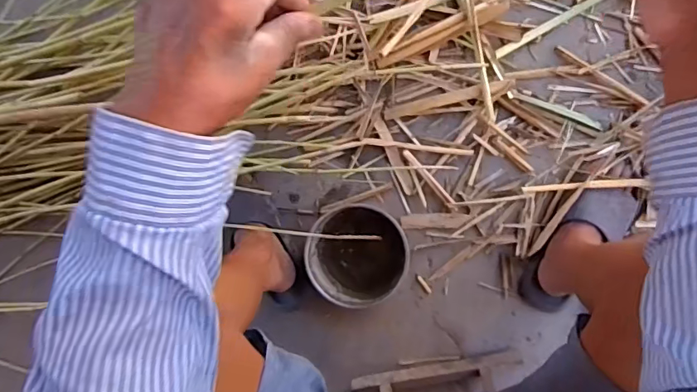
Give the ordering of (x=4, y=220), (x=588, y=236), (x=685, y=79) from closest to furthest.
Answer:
1. (x=685, y=79)
2. (x=588, y=236)
3. (x=4, y=220)

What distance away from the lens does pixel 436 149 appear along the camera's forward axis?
0.82 m

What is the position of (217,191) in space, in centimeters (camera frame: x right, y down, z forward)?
(-8.1, -0.2, 33.0)

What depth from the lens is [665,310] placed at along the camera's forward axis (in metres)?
0.30

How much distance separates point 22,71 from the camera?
34.09 inches

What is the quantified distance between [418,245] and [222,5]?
0.62m

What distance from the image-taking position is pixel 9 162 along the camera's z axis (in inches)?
36.09

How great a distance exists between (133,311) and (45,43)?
735 millimetres

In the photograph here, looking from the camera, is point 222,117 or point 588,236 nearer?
point 222,117

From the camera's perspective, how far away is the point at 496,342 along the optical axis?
2.677ft

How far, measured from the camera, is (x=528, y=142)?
0.80m

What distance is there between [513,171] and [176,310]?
61.2cm

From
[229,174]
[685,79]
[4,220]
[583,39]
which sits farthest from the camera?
[4,220]

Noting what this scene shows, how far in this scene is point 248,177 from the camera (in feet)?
2.77

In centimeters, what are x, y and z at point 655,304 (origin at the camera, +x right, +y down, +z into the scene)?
(20.1, 7.1, 31.0)

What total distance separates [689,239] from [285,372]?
38.8cm

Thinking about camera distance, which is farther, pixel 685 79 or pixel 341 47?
pixel 341 47

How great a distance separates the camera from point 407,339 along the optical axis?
85.2 cm

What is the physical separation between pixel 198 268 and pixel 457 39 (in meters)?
0.62

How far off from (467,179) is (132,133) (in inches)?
24.02

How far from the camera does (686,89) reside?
0.28 m

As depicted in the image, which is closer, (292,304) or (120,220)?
(120,220)

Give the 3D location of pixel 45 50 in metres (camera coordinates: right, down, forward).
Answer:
(-0.480, -0.231, 0.864)
